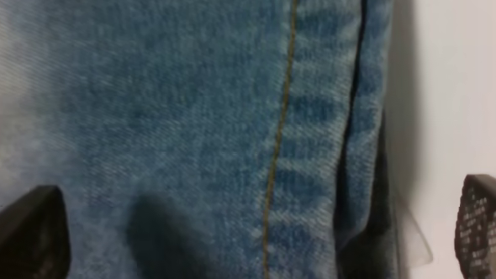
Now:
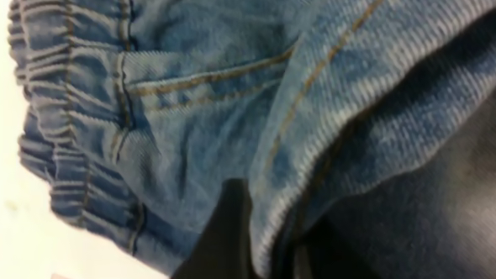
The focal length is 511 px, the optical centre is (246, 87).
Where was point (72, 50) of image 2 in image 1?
out of view
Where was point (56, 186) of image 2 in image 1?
out of view
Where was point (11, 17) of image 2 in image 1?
out of view
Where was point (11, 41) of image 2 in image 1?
out of view
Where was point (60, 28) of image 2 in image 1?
out of view
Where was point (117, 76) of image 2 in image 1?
out of view
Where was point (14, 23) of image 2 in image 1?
out of view
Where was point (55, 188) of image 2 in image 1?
out of view
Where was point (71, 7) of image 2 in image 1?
out of view
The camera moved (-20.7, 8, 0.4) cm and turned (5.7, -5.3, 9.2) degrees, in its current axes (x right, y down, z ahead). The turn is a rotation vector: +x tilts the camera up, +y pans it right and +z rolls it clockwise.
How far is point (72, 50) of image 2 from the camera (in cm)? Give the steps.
Match in image 1: out of view, so can't triangulate
Estimated depth: about 19.3 cm
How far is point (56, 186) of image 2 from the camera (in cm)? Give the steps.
Match in image 1: out of view, so can't triangulate
Estimated depth: about 22.4 cm
